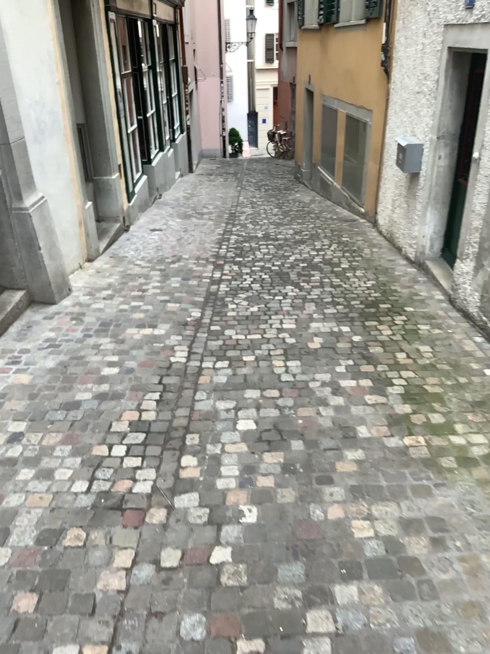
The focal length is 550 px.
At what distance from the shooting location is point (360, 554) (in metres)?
2.00

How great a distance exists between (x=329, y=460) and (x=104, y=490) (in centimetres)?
101

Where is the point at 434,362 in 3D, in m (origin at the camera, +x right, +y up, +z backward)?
(1.20, -0.27, -3.45)

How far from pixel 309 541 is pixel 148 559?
1.98 feet

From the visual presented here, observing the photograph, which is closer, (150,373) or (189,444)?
(189,444)

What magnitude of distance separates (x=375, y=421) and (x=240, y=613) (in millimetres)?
1317

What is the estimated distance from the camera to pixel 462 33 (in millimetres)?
4223

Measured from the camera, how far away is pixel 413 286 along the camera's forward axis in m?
4.98

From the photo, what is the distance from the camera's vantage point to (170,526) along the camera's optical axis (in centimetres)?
218

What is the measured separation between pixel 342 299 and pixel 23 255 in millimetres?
2617

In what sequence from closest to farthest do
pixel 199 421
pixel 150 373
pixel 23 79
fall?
pixel 199 421 → pixel 150 373 → pixel 23 79

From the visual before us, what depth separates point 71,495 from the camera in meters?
2.34

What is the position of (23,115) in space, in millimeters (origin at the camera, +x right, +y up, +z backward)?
(-1655, 1533, -4109)

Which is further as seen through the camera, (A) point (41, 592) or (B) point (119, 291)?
(B) point (119, 291)

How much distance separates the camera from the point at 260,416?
9.62 feet

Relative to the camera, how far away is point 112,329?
13.3 feet

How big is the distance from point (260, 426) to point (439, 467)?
88 cm

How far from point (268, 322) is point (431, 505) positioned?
7.22 feet

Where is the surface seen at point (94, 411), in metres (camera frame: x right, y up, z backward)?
(-0.81, -0.50, -2.98)

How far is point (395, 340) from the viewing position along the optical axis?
3.82 meters

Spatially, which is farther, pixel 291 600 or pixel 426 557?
pixel 426 557

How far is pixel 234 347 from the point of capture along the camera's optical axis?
3785 millimetres

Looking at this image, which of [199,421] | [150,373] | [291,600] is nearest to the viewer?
[291,600]
